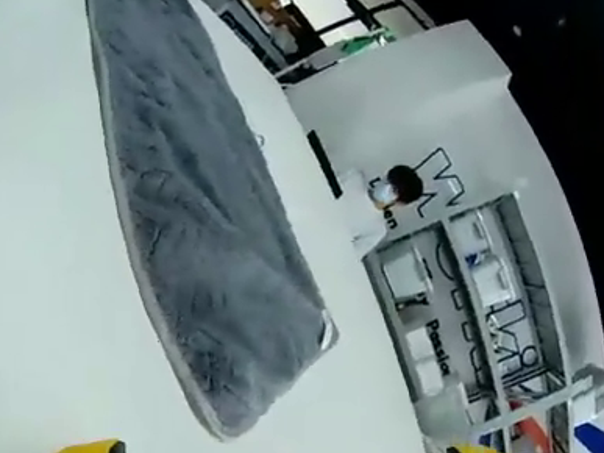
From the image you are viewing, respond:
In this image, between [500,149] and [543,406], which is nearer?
[543,406]

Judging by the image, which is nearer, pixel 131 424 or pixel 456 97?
pixel 131 424

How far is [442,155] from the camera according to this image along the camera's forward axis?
2.568 metres

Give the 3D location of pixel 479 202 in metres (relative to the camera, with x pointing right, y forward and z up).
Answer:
(1.399, 2.340, 0.247)

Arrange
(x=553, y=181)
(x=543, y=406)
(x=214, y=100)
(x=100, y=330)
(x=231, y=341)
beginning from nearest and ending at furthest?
1. (x=100, y=330)
2. (x=231, y=341)
3. (x=214, y=100)
4. (x=543, y=406)
5. (x=553, y=181)

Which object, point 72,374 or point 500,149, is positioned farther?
point 500,149

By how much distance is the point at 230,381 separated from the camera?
195mm

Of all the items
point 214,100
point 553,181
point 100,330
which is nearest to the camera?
point 100,330

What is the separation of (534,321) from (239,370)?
277.8 centimetres

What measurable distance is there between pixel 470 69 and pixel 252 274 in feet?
10.347

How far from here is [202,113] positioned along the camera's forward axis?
35.9cm

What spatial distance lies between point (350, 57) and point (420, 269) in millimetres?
2031

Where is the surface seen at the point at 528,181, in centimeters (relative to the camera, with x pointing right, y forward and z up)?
(193.2, 234.1, 48.2)

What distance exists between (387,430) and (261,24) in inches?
105.67

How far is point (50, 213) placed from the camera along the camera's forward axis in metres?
0.140

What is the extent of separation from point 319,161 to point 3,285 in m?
1.273

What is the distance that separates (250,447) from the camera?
19.4 cm

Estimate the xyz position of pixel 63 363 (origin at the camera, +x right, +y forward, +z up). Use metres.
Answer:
(-0.108, 0.110, -0.056)

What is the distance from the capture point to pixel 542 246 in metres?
2.263

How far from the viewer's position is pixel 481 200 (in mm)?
2372

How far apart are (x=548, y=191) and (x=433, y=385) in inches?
76.29

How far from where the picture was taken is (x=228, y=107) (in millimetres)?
464

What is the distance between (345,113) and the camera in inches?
109.53
